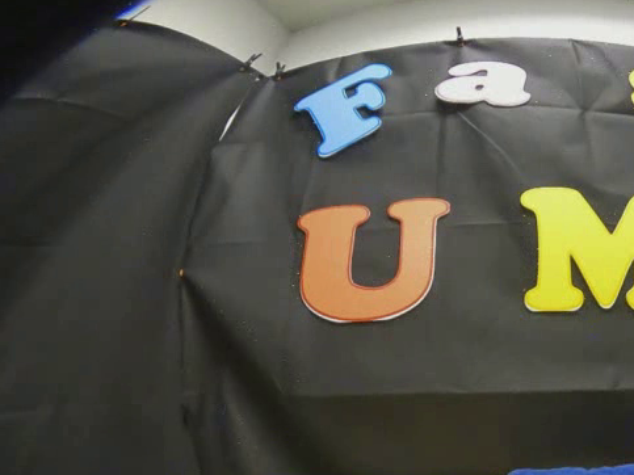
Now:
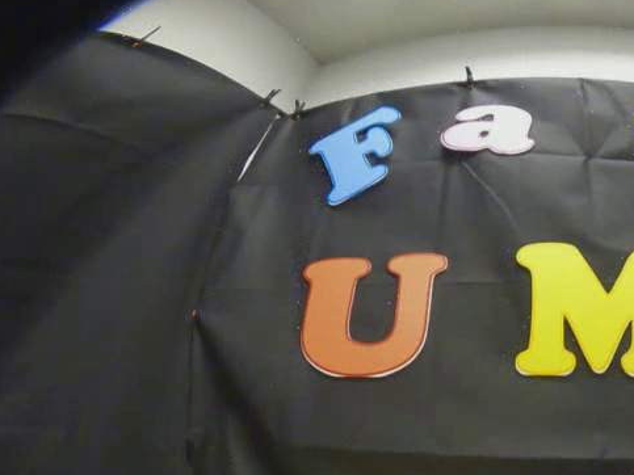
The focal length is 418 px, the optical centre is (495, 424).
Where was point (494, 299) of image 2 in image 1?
[499, 240]
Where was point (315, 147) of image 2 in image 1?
[301, 104]
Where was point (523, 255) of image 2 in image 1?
[526, 198]
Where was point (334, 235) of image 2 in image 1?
[328, 185]
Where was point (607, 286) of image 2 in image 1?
[610, 227]
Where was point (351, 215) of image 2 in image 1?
[344, 166]
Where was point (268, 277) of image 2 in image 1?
[259, 230]
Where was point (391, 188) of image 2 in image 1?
[386, 138]
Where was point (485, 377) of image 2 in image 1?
[494, 315]
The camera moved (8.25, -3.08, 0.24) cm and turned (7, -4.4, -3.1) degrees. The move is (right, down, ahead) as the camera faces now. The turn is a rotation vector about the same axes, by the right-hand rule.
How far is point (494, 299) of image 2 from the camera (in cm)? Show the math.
In image 1: (499, 240)
Lens distortion: too large to triangulate
Estimated depth ≈ 73.6 cm
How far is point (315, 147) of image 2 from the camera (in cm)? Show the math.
In image 1: (301, 104)
Lens distortion: too large to triangulate
Estimated depth ≈ 78.2 cm
